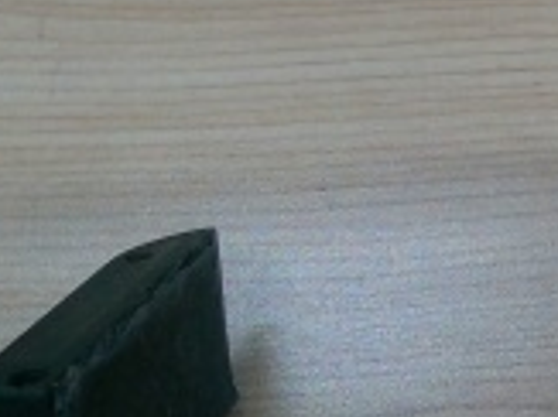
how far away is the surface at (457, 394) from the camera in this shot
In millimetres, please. 126 mm
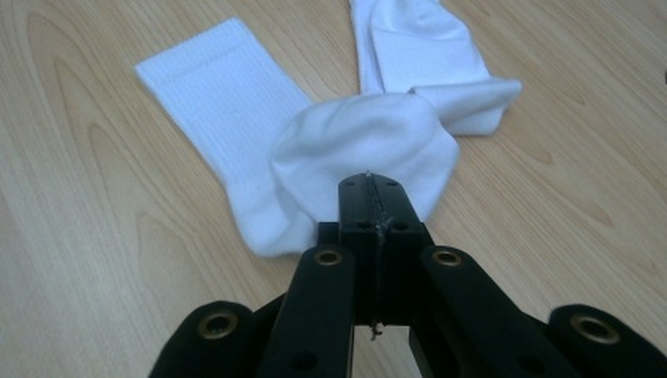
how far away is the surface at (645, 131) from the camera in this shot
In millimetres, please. 247 mm
